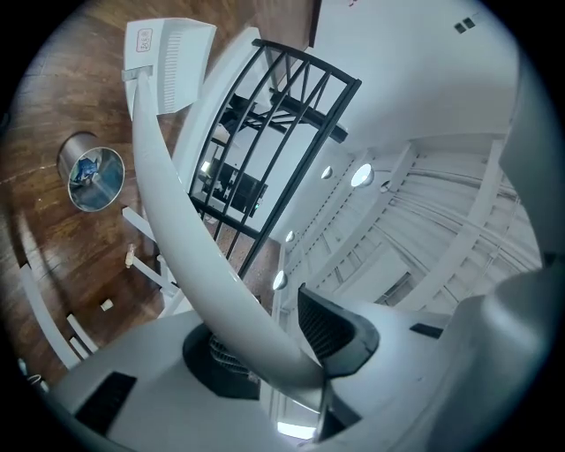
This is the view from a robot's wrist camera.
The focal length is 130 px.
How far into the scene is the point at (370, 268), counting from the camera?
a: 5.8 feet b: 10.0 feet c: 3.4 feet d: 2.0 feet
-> a
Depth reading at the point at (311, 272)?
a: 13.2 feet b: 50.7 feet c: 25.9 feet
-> a
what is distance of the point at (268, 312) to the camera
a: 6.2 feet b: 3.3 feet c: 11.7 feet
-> c
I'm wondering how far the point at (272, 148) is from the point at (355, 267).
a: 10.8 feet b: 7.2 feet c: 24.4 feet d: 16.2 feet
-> d
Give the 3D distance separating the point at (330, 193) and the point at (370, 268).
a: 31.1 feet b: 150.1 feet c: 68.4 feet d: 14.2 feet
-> d
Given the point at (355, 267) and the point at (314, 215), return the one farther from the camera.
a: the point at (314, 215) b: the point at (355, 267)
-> a
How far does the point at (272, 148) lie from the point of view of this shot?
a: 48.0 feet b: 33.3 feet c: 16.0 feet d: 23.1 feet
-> c
